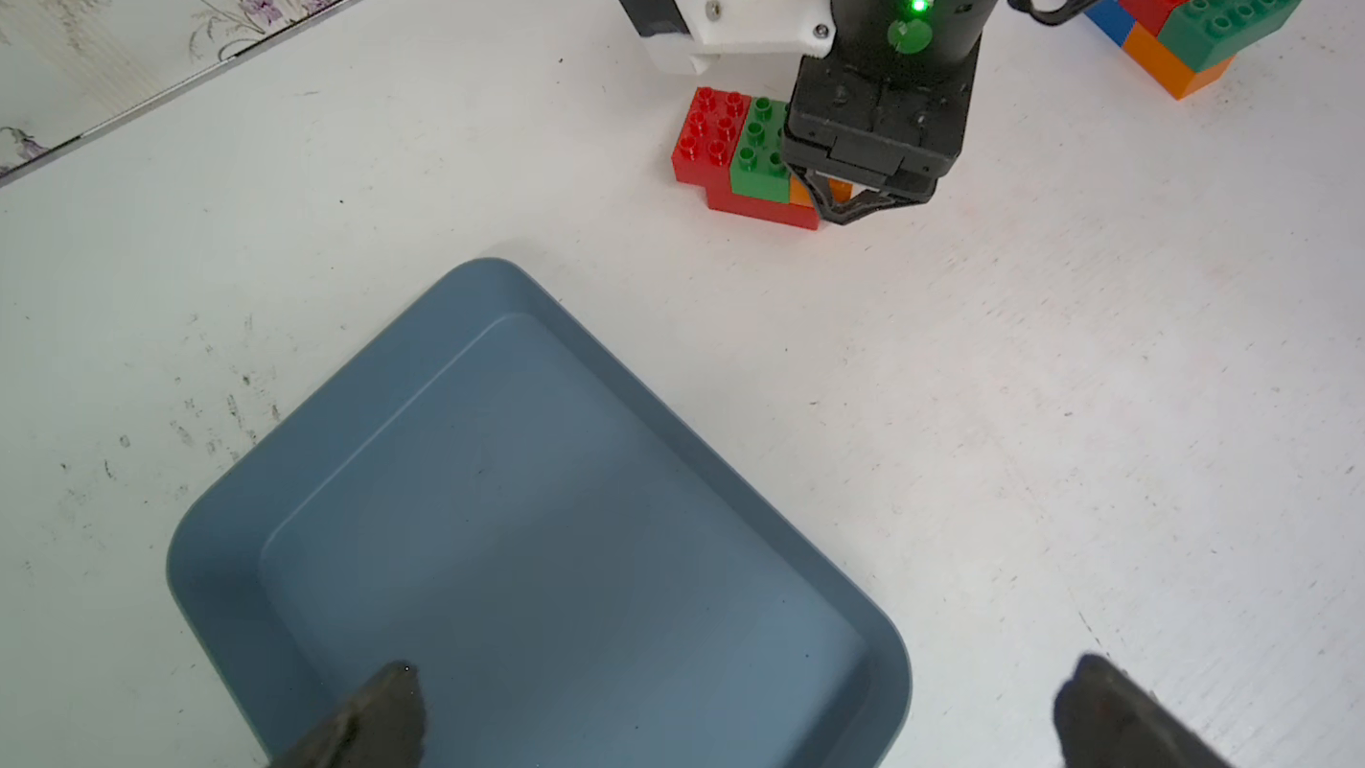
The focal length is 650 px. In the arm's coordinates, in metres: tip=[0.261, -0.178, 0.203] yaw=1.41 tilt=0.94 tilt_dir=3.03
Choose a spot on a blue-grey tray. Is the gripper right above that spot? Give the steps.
Blue-grey tray: pixel (532, 556)
Where the gripper would land: (779, 677)
Error right in the image ≈ -0.112 m
Error up in the image ≈ 0.048 m
Image right, in the arm's axes = (cos(yaw), sin(yaw)) = (cos(1.41), sin(1.41)) = (0.160, 0.987)
Image up, in the arm's axes = (-sin(yaw), cos(yaw)) = (-0.987, 0.160)
Move = error right × image right + error up × image up = -0.112 × (0.160, 0.987) + 0.048 × (-0.987, 0.160) = (-0.065, -0.103) m
New position = tip + move = (0.261, -0.178) + (-0.065, -0.103) = (0.196, -0.281) m
Length of the move = √((-0.065)² + (-0.103)²) = 0.122 m
Lined up (within 0.02 m)? 0.122 ≥ 0.02, so no
